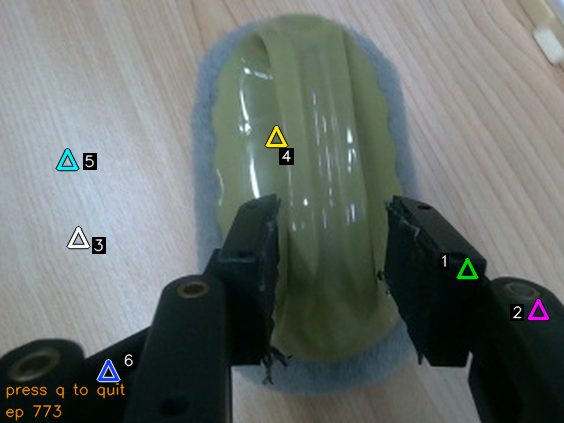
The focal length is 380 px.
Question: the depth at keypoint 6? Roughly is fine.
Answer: 62 millimeters

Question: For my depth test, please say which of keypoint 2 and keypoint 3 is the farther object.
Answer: keypoint 3

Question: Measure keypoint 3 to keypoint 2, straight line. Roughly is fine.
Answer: 150 millimeters

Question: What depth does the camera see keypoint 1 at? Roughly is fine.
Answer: 71 millimeters

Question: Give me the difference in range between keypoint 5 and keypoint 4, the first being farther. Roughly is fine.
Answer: 63 millimeters

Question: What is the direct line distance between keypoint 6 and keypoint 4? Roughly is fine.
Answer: 60 millimeters

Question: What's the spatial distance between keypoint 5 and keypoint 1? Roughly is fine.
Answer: 151 millimeters

